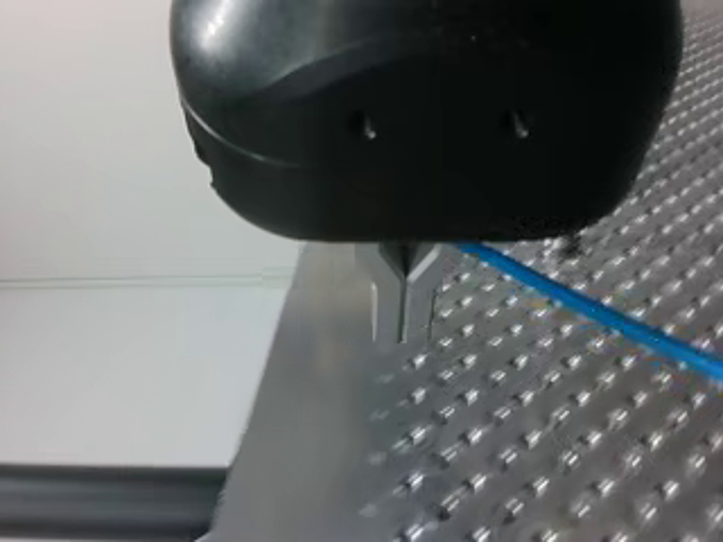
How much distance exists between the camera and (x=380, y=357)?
279 mm

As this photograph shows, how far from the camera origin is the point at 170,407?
123.2 centimetres

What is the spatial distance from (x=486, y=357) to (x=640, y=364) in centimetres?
5.8

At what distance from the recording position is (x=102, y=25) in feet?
4.092

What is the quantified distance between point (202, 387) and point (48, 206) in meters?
0.555

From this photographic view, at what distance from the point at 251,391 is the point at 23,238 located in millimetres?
681

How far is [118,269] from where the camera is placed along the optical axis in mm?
1557

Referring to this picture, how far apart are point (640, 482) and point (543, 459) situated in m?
0.030

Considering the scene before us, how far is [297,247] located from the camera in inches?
58.43

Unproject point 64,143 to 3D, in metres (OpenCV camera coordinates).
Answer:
(-0.599, -0.257, 1.389)

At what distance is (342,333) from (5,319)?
56.03 inches

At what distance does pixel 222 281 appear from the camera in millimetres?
1550

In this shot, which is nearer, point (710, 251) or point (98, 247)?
point (710, 251)

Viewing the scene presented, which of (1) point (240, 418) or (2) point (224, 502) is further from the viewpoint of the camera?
(1) point (240, 418)

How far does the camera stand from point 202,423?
119.5 cm

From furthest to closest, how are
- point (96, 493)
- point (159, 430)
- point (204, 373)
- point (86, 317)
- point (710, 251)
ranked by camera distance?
point (86, 317) > point (204, 373) > point (159, 430) > point (710, 251) > point (96, 493)

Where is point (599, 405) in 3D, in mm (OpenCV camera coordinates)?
(86, 49, 249)

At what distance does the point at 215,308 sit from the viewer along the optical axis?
4.852 ft

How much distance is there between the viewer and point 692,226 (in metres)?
0.347

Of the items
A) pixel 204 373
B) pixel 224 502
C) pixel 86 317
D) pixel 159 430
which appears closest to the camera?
pixel 224 502

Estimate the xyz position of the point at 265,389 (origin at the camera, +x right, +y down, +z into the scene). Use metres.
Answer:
(-0.038, 0.047, 0.267)

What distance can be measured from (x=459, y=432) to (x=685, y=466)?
73 millimetres

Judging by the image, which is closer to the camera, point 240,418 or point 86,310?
point 240,418
